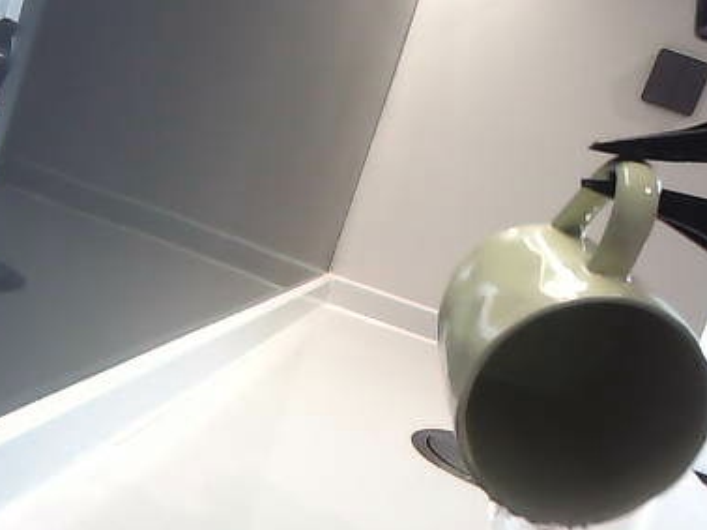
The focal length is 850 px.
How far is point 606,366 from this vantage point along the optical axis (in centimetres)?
34.7

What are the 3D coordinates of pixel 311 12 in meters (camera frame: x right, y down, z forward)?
(-0.042, -0.256, 0.869)

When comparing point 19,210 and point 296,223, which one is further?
point 296,223

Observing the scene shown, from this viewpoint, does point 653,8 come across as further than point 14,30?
Yes

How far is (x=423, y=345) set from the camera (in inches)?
53.42

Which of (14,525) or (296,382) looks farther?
(296,382)

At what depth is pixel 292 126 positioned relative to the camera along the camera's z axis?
0.921 metres

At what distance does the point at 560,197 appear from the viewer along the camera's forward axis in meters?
1.321

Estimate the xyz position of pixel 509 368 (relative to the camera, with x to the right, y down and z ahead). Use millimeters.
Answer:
(67, 44, 359)

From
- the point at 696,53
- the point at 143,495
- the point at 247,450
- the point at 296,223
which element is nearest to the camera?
the point at 143,495

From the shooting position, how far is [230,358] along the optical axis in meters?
0.905

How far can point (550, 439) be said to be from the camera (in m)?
0.349

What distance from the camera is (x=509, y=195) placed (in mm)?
1334

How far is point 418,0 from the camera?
1327 millimetres

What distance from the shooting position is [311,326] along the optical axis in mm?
1233

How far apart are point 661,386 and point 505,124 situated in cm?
103.9

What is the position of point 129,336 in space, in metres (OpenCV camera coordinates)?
(-0.174, 0.055, 0.665)

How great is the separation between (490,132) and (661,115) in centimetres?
25.6

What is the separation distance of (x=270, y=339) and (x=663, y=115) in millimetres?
690

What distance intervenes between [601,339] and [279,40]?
539mm

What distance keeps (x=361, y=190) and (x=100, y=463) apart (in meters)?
0.850

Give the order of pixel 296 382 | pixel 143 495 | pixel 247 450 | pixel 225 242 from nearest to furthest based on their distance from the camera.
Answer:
pixel 143 495
pixel 247 450
pixel 225 242
pixel 296 382

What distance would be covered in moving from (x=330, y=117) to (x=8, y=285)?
2.081 ft
